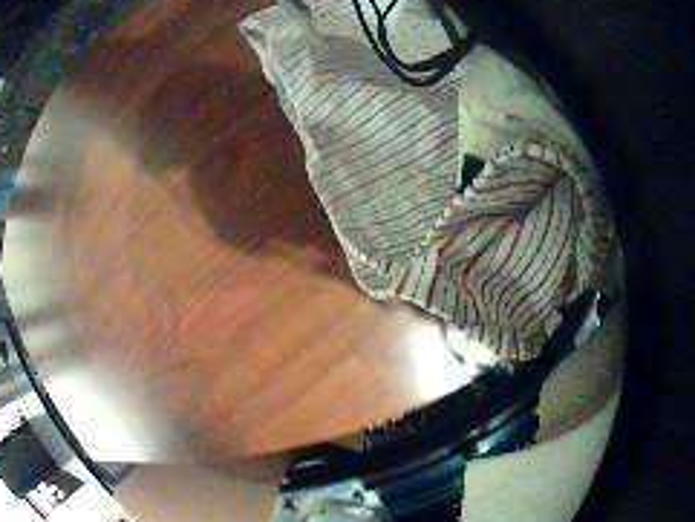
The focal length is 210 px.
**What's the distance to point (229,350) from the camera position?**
4.9 inches

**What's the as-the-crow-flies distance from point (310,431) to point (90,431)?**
17.3 inches

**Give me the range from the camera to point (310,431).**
5.1 inches

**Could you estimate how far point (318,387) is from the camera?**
5.1 inches

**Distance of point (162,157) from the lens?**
4.5 inches

